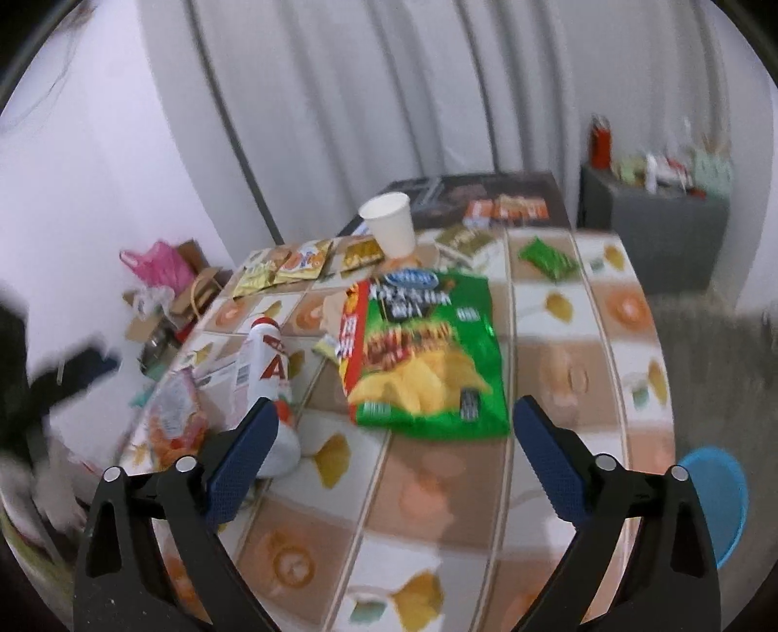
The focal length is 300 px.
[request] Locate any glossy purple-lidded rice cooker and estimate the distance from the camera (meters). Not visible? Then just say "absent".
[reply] absent
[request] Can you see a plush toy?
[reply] Nope.
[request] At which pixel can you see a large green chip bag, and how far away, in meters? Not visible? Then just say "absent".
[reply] column 428, row 350, 0.247 m
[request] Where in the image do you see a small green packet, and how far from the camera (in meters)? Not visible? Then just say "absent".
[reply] column 546, row 257, 0.333 m
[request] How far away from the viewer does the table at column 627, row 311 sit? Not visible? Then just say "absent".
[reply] Roughly 0.263 m.
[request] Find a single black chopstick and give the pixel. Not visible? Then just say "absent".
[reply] absent
